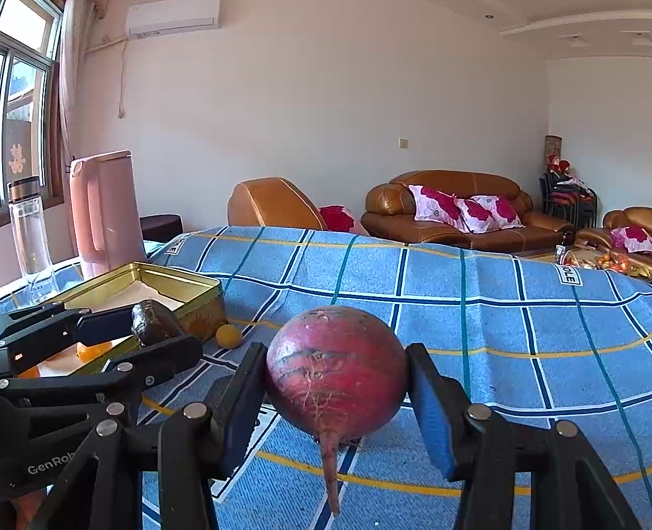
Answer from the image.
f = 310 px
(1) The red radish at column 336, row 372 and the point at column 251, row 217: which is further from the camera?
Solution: point at column 251, row 217
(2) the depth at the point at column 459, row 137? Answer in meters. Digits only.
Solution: 2.92
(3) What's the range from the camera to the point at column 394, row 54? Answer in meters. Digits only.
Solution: 2.46
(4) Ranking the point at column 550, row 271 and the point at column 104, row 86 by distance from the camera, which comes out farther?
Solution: point at column 104, row 86
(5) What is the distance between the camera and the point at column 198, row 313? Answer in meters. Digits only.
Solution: 0.30
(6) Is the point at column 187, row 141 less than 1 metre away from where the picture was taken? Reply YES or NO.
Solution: NO.
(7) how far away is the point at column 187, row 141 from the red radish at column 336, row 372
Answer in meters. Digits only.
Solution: 2.61
